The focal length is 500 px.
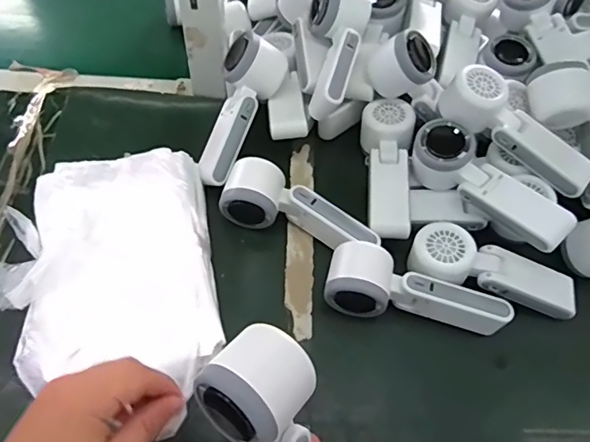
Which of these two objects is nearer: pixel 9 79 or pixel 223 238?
pixel 223 238

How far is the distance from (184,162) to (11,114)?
0.247m

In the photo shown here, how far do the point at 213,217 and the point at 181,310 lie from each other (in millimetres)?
134

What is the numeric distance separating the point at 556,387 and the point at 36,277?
463 mm

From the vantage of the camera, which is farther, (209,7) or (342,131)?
(342,131)

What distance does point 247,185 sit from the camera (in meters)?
0.503

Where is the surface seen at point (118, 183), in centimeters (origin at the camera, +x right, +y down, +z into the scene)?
(-17.1, -3.6, 48.4)

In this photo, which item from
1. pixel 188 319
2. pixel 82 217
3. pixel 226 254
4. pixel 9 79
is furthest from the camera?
pixel 9 79

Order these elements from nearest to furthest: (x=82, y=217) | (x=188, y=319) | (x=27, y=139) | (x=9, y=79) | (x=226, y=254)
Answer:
(x=188, y=319), (x=82, y=217), (x=226, y=254), (x=27, y=139), (x=9, y=79)

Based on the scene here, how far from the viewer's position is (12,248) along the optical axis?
1.609ft

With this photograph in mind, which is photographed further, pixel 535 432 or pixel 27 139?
pixel 27 139

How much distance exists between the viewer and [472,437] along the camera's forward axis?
1.431ft

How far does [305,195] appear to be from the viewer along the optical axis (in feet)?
1.642

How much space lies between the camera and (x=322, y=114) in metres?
0.544

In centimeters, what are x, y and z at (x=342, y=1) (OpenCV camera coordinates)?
(5.2, -23.7, 54.4)

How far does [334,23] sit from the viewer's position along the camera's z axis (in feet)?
1.816

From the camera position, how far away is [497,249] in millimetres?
489

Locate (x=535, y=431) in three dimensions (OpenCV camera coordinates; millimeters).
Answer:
(209, 183, 441)

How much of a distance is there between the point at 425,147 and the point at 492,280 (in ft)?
0.470

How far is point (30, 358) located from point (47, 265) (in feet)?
0.270

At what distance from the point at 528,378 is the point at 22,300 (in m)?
0.446

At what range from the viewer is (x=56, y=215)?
0.466 metres

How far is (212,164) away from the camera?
1.712ft
